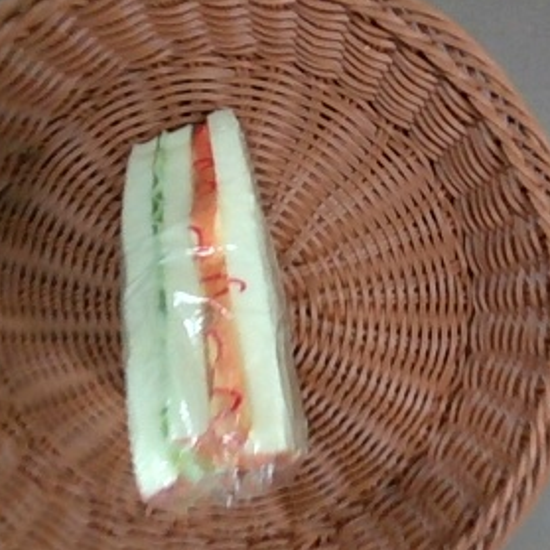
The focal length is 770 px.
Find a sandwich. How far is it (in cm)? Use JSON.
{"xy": [204, 302], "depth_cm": 25.6}
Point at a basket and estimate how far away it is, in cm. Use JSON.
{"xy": [446, 294], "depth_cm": 33.9}
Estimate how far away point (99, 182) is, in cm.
33.0
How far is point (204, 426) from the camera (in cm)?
24.6
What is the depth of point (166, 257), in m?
0.266
